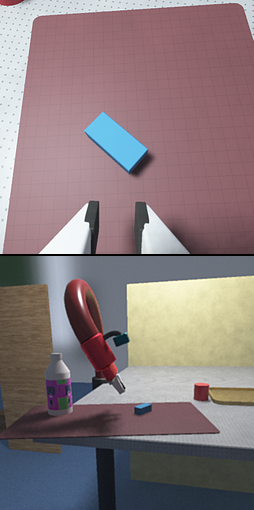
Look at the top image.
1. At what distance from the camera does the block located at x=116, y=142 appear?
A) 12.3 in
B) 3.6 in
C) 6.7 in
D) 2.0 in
C
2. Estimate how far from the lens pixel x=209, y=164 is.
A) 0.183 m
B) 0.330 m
A
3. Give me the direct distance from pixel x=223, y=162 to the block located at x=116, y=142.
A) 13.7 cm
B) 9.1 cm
B
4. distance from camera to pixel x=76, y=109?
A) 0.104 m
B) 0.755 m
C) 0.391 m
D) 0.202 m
D
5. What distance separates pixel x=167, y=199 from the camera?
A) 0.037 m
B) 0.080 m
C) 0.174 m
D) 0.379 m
C
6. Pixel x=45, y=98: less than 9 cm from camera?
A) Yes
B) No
B
